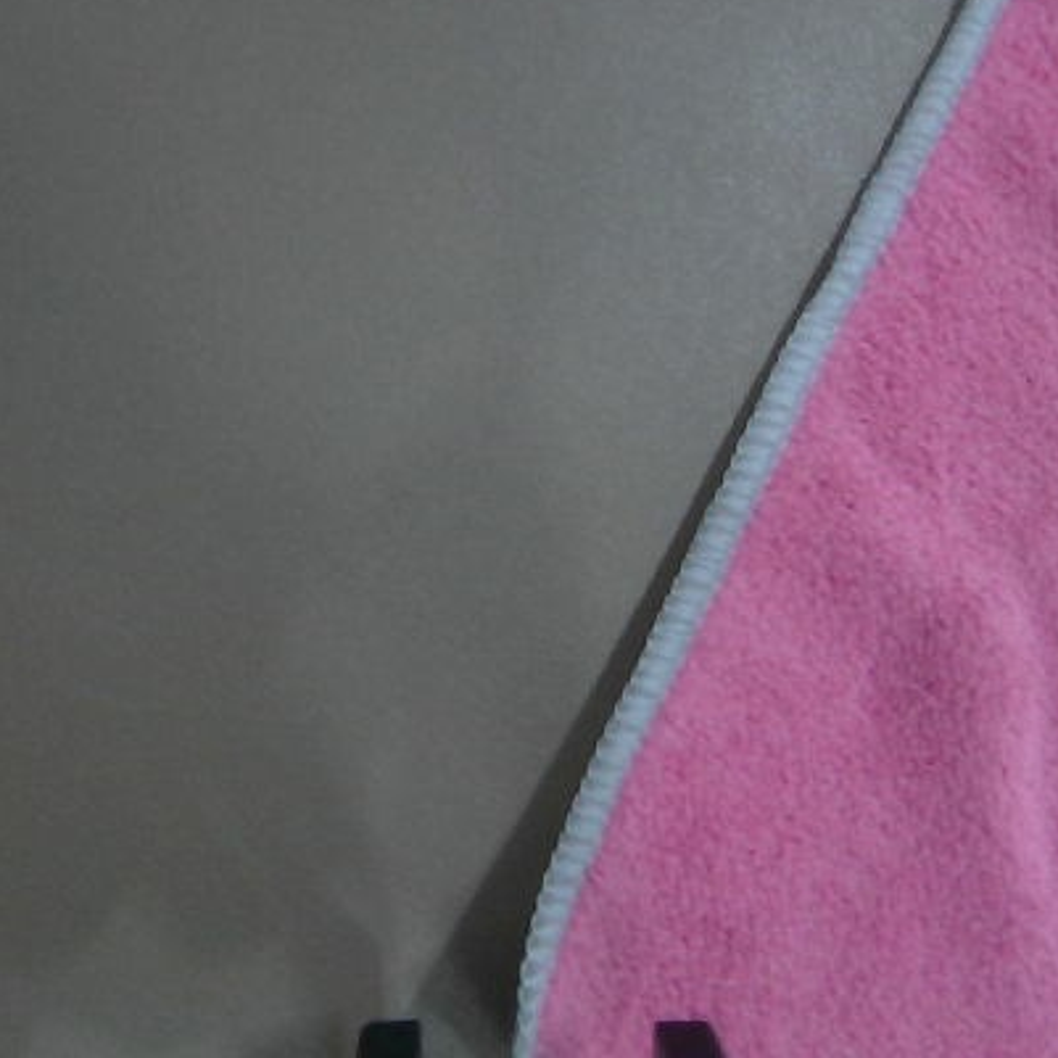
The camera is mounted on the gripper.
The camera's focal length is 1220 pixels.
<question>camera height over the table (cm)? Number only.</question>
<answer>16.8</answer>
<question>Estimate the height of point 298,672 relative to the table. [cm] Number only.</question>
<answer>0.0</answer>
